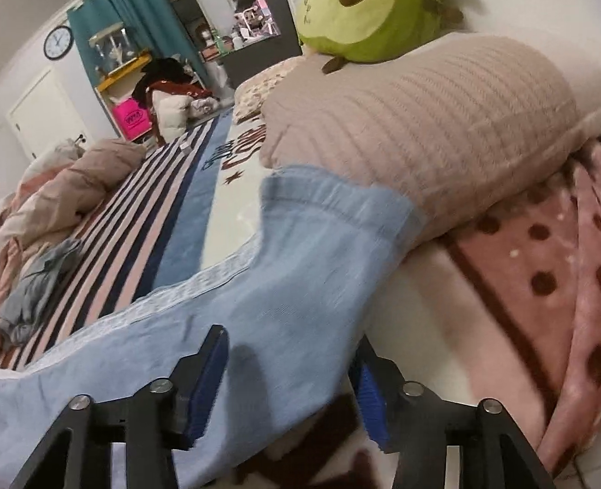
* **less depth (the point at 109,44 vs the point at 342,460):** point at 342,460
* **the point at 114,67 to the point at 403,164 depth separation (centimeters):** 179.9
* **lens-to-point at 490,243 distance (centimeters):** 15.2
* **camera depth of the point at 418,270 (centimeters):** 16.2
* **the point at 377,138 observed depth (centimeters):** 16.3
* **the point at 377,138–the point at 342,460 distance (centimeters):** 17.4
